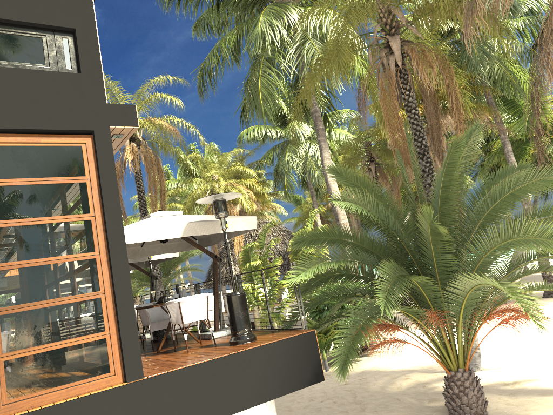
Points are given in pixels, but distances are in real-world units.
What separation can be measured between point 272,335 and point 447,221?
3211 millimetres

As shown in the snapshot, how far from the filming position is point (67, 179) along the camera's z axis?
5512 millimetres

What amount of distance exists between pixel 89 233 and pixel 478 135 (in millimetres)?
6092

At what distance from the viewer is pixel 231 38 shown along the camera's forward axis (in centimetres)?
1627

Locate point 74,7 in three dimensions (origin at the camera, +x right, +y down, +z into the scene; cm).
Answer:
(-251, -238, 597)

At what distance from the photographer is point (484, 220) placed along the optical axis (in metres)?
7.29

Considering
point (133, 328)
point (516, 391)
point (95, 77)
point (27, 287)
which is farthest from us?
point (516, 391)

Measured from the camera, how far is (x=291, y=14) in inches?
594

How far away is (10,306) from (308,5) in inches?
592

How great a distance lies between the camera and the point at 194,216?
26.6 ft

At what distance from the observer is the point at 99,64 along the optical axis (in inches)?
235

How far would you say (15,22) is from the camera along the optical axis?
18.3 ft

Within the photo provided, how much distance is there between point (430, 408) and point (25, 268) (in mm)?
6670

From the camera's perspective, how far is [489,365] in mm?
9898

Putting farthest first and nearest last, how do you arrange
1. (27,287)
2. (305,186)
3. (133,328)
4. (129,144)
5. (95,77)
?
(305,186), (129,144), (95,77), (133,328), (27,287)

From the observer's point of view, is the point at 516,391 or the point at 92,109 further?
the point at 516,391

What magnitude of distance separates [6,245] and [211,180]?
19.2 metres

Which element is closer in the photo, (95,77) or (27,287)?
(27,287)

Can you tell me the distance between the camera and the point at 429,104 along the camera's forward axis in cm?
1122

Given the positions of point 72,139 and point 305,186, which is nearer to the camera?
point 72,139

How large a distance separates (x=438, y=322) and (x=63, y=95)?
6.20m

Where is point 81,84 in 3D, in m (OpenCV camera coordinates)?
(-2.36, -1.37, 5.78)

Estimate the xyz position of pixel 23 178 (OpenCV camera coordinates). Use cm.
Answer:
(-278, -22, 526)
